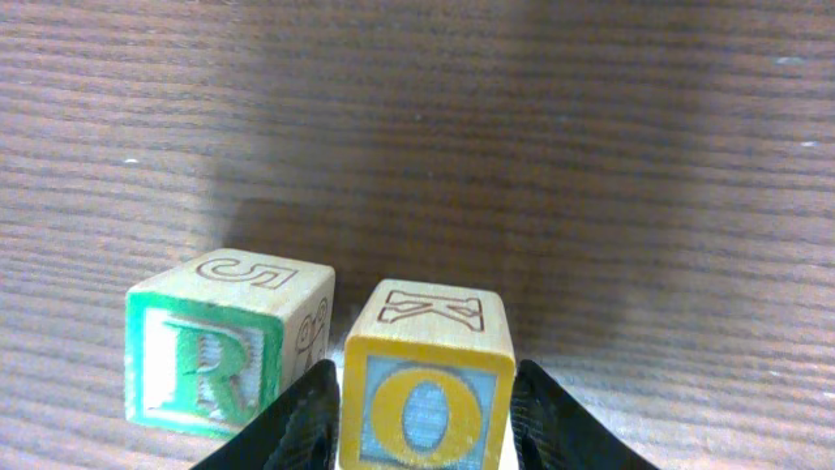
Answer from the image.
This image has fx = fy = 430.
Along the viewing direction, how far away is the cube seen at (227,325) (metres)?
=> approx. 0.075 metres
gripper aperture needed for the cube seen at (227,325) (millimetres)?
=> approx. 39 millimetres
